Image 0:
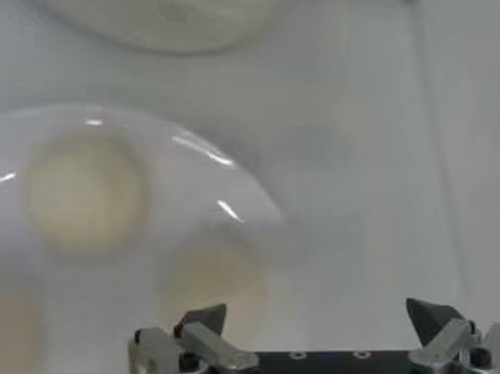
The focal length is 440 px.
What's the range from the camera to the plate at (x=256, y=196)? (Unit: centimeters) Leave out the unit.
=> 37.8
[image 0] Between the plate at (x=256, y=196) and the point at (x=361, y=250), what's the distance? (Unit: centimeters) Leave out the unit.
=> 14.0
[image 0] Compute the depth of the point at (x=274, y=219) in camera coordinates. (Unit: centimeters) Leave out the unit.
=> 38.1
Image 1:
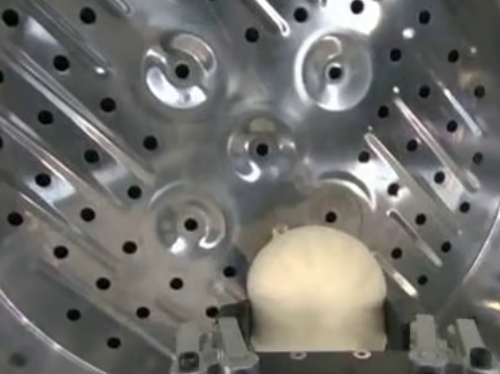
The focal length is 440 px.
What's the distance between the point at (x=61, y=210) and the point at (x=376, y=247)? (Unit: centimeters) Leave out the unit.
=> 16.1
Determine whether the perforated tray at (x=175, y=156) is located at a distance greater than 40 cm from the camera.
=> no
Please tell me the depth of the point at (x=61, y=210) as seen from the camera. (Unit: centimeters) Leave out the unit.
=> 21.9
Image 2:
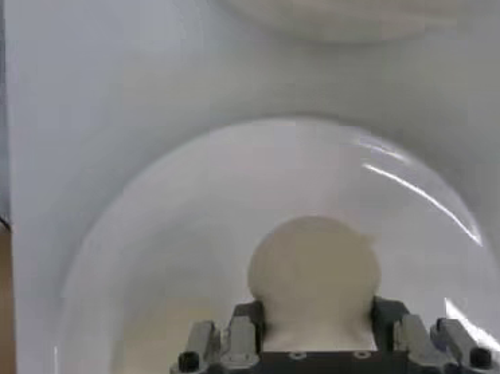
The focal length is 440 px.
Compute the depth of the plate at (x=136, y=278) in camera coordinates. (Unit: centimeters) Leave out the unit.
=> 30.9
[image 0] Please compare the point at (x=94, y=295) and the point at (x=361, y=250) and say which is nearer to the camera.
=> point at (x=94, y=295)
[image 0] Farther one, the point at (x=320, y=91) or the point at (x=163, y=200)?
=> point at (x=320, y=91)
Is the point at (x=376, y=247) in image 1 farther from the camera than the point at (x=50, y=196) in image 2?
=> no
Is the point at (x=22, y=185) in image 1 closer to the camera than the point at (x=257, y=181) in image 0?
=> yes
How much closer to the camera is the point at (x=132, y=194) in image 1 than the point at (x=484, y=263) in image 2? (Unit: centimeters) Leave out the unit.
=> 7.8
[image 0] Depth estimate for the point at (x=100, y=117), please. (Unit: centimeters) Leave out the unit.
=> 33.7
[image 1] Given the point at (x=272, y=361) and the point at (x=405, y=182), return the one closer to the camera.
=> point at (x=272, y=361)
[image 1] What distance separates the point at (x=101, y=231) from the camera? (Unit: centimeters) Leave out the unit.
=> 22.3
